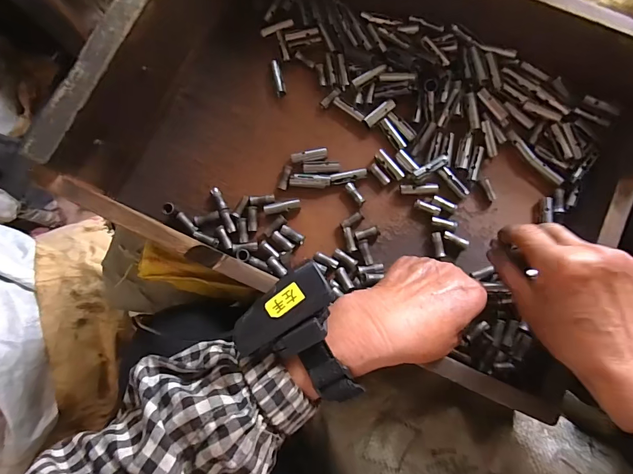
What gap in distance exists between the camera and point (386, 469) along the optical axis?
0.34m

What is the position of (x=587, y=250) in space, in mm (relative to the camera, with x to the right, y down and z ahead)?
(183, 9, 253)

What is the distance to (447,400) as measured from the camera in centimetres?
35.7

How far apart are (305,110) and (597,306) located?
308 mm

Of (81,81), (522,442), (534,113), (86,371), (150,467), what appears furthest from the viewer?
(86,371)

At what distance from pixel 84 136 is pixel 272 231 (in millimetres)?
176

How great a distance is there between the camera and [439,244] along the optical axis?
366 mm

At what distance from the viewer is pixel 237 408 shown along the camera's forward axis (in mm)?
236

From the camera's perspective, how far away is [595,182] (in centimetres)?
35.2

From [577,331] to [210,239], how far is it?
31.1 centimetres

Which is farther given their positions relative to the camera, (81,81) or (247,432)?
(81,81)

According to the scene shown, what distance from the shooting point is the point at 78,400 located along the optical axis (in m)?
0.51

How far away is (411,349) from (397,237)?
5.74 inches

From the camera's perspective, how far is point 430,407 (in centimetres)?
34.9

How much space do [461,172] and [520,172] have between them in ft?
0.20

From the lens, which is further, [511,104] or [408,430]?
[511,104]

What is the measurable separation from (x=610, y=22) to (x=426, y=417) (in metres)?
0.38

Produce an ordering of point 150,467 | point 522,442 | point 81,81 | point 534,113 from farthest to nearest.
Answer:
1. point 534,113
2. point 522,442
3. point 81,81
4. point 150,467

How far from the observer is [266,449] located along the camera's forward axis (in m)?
0.24

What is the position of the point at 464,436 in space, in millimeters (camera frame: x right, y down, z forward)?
(134, 180, 339)

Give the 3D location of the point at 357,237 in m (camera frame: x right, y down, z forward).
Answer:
(0.040, 0.000, 0.367)

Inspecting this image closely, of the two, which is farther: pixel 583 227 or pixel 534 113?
pixel 534 113

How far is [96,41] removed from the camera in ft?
0.96
